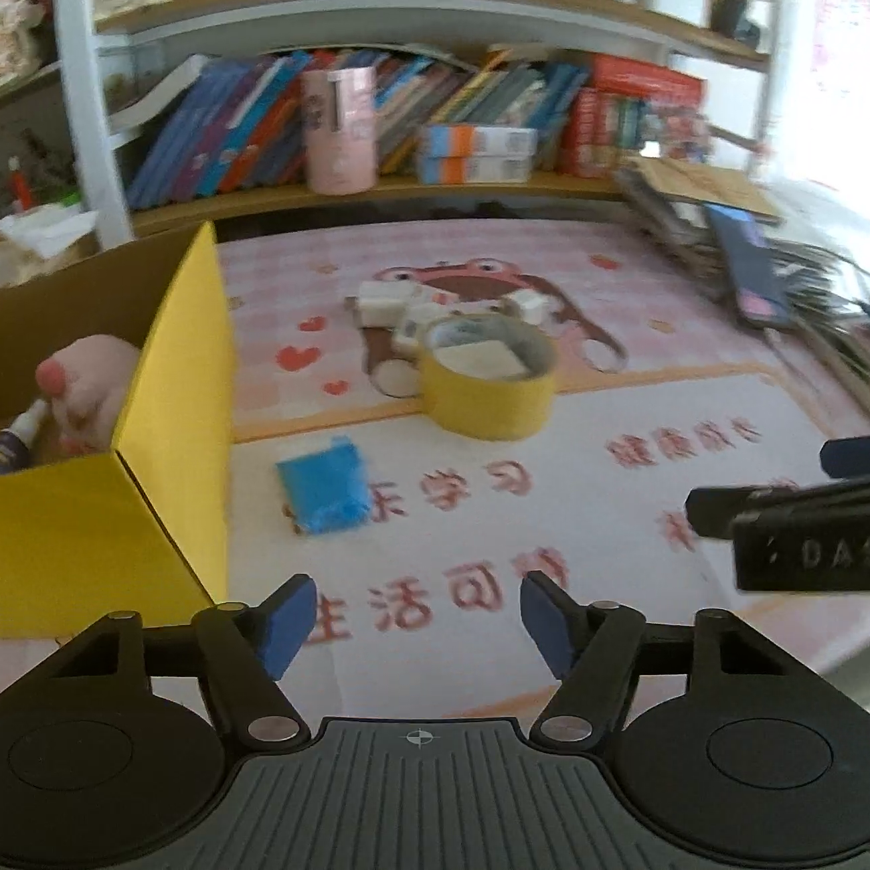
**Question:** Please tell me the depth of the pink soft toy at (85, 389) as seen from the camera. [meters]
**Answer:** It's about 0.235 m away.

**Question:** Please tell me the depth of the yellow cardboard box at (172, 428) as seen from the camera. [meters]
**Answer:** It's about 0.185 m away.

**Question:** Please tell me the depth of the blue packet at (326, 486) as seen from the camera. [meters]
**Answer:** It's about 0.266 m away.

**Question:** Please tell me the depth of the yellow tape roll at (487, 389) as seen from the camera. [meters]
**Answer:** It's about 0.284 m away.

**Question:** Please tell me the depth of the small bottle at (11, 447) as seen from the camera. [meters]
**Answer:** It's about 0.258 m away.

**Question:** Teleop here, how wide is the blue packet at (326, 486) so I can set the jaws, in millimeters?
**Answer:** 46 mm or so.

